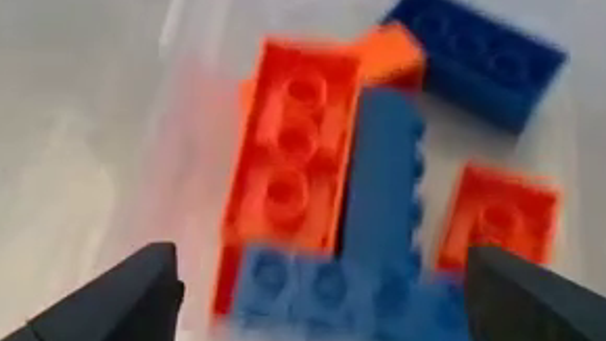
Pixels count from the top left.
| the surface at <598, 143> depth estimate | 26cm |
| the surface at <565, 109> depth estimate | 27cm |
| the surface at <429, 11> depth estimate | 26cm |
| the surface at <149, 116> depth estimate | 27cm |
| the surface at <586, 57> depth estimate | 29cm |
